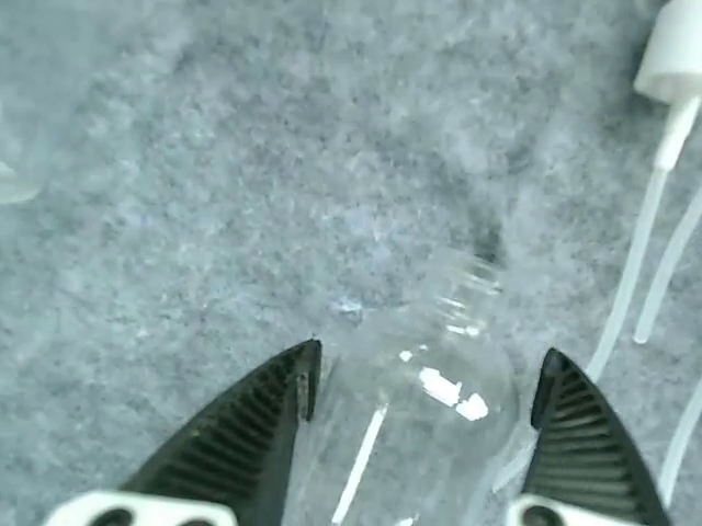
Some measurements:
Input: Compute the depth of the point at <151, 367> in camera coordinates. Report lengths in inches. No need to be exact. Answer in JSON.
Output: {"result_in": 5}
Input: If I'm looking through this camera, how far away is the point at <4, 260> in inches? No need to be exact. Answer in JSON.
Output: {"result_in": 5}
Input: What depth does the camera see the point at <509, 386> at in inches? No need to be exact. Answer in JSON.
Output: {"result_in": 5}
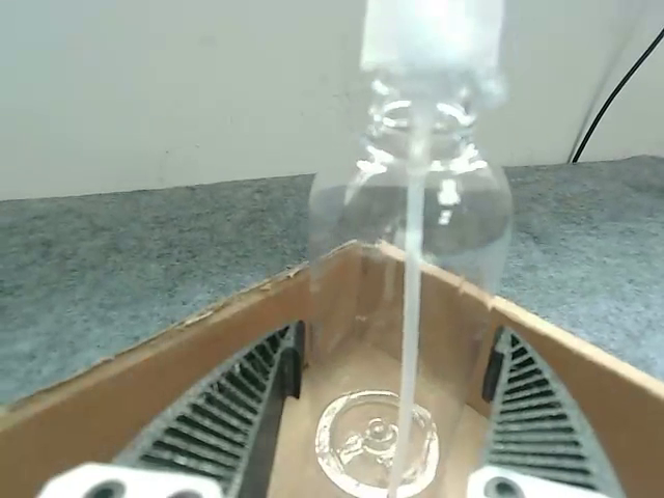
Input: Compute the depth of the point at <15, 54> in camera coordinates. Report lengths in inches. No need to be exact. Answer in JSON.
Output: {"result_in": 10}
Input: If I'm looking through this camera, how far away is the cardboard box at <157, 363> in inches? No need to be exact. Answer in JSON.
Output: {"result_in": 5}
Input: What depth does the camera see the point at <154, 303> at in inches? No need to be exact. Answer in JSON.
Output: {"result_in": 8}
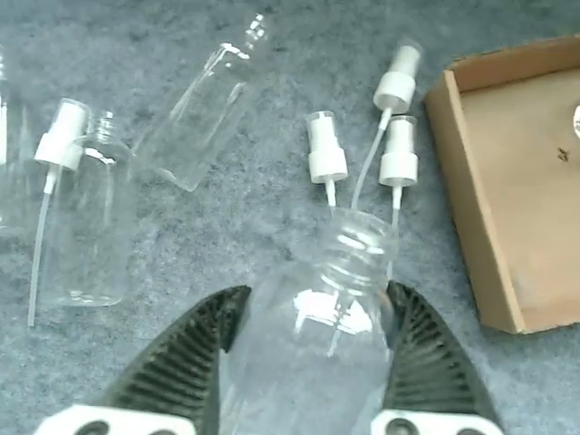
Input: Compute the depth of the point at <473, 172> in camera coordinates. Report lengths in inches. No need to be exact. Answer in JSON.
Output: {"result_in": 9}
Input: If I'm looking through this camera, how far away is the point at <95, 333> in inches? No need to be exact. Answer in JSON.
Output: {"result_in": 10}
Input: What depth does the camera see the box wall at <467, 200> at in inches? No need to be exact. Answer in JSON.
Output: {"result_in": 9}
